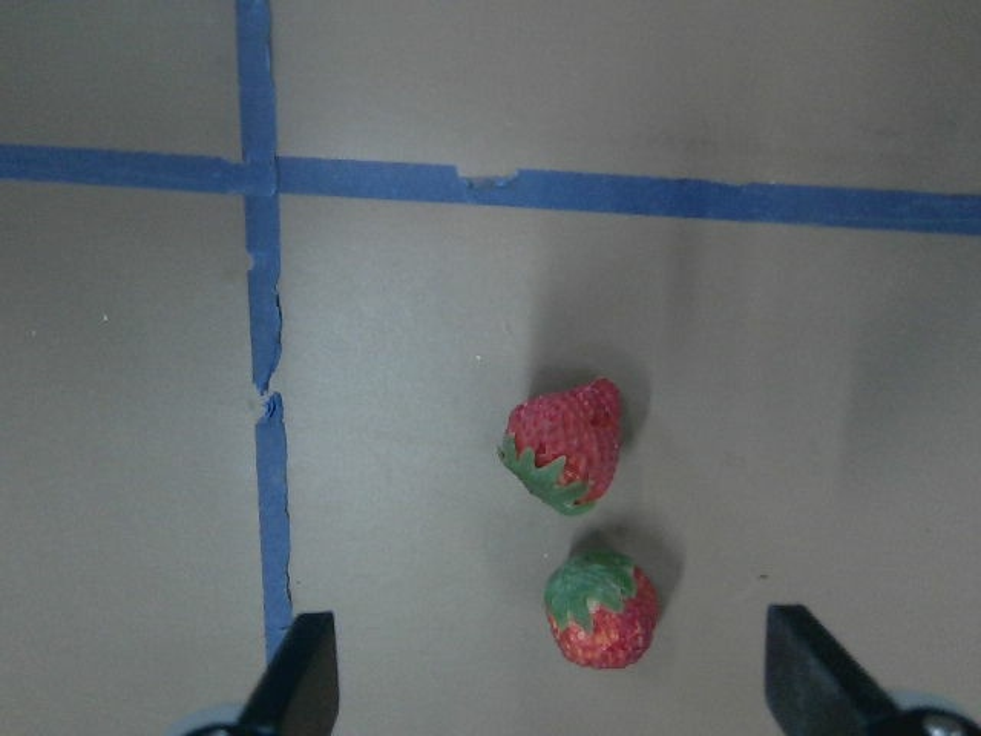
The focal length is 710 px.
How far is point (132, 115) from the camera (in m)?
0.19
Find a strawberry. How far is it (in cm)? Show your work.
Pixel: (560, 445)
Edges: (550, 394), (584, 510)
Size in the image = √((584 - 550)² + (510 - 394)²) = 121 px
Physical size ≈ 3.2 cm
Distance from the camera = focal length × physical size / size in the image = 710 × 3.2 / 121 = 18.8 cm
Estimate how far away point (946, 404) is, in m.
0.19
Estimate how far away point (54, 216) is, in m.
0.20
